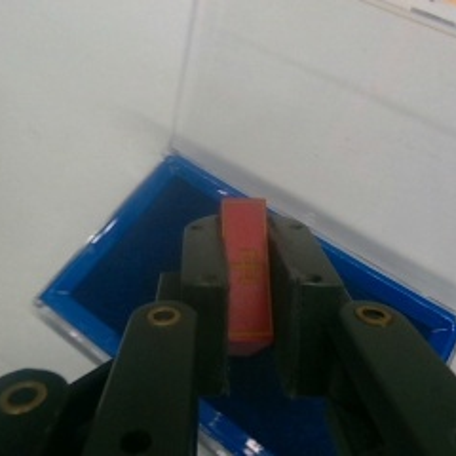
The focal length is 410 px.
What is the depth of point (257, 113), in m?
0.214
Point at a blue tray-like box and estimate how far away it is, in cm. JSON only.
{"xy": [261, 422], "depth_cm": 13.5}
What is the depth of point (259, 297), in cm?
9.2
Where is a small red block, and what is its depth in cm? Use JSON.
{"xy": [244, 232], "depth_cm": 10.1}
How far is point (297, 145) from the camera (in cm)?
20.3
